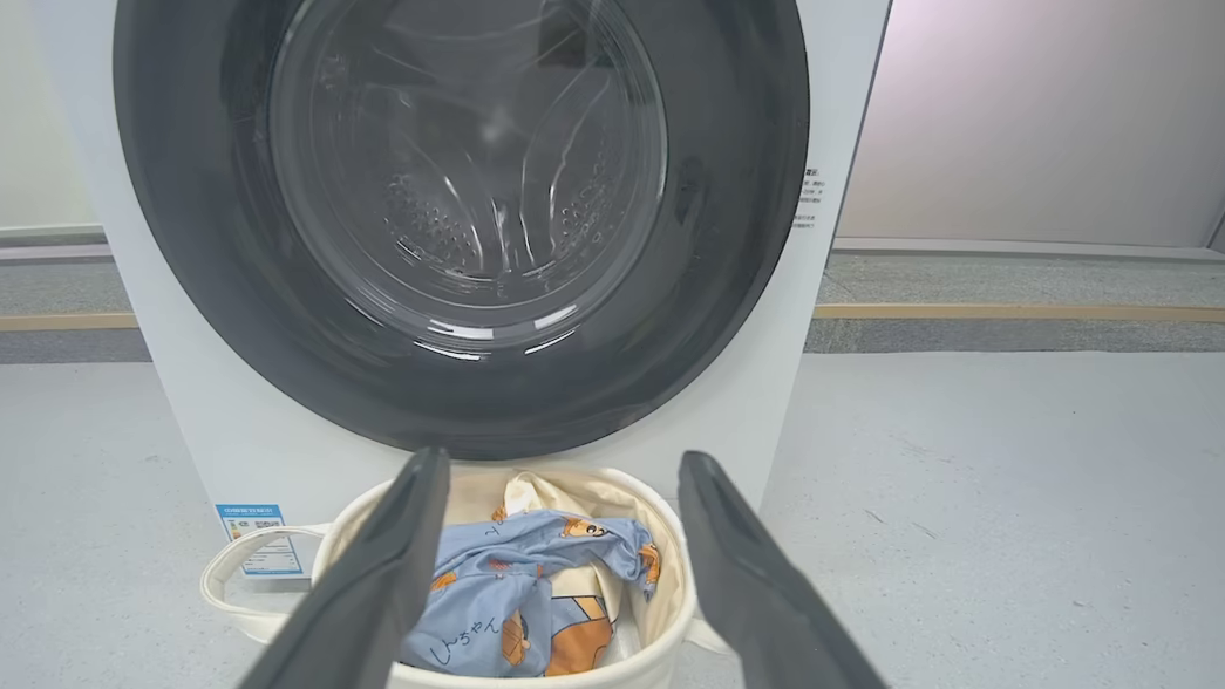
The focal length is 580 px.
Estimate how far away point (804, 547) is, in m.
0.797
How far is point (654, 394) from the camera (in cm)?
51.6
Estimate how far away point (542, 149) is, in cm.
46.4
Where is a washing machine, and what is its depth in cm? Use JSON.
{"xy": [468, 204], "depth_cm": 49.0}
